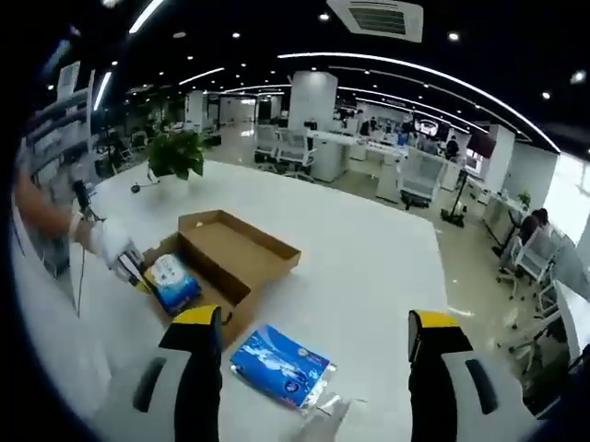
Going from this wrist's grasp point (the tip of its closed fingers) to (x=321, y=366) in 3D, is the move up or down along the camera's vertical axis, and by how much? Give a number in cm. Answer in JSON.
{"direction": "down", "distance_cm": 16.9}

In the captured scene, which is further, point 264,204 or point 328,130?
point 328,130

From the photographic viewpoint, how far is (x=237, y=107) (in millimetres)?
5150

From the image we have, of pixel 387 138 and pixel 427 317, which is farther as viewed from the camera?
pixel 387 138

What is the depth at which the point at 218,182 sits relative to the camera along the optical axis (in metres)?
0.953

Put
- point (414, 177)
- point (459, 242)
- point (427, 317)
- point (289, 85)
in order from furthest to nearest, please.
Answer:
point (289, 85)
point (459, 242)
point (414, 177)
point (427, 317)

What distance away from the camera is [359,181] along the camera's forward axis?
140.87 inches

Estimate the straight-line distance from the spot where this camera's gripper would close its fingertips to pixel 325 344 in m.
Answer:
0.281

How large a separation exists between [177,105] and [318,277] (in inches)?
280.19

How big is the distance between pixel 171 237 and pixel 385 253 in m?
0.647

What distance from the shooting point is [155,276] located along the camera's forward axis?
1.084ft

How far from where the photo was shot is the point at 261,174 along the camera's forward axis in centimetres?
111.1

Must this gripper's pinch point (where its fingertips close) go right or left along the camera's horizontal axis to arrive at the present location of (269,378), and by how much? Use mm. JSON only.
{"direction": "left", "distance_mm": 70}

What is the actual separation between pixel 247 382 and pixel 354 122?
6298 millimetres

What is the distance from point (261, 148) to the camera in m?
3.257

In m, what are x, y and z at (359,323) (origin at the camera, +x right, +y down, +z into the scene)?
(0.114, 0.221, 0.384)

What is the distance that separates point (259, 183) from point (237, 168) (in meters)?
0.338

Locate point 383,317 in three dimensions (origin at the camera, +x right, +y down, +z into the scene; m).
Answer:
(0.177, 0.219, 0.399)

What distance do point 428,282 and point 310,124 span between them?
5770 mm

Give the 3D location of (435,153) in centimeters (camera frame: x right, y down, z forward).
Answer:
(211.0, -119.0, 258.8)

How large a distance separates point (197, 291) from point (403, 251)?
63.7 cm

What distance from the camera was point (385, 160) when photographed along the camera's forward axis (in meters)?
2.745

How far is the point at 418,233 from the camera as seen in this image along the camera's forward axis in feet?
2.424

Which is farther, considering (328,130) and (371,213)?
(328,130)

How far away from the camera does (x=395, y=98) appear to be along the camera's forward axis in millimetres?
4512

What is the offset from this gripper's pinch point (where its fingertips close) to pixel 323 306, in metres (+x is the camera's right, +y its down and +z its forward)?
(0.021, 0.132, 0.291)

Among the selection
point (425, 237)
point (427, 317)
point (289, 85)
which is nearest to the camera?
point (427, 317)
